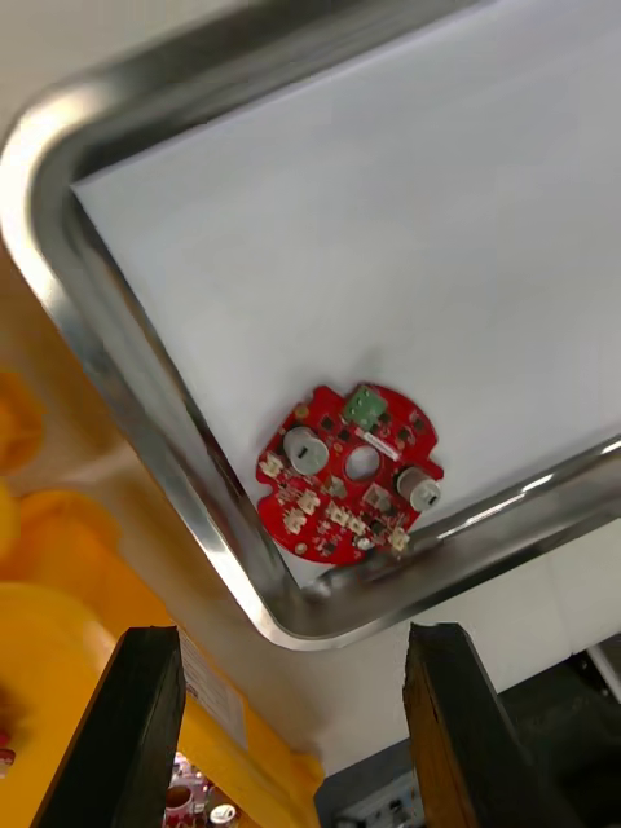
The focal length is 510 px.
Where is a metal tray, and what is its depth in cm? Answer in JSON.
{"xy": [39, 216], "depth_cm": 15.6}
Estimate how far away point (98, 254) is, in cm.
18.3
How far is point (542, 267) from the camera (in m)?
0.23
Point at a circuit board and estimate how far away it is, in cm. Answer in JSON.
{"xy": [335, 479], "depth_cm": 23.9}
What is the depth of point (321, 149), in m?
0.19
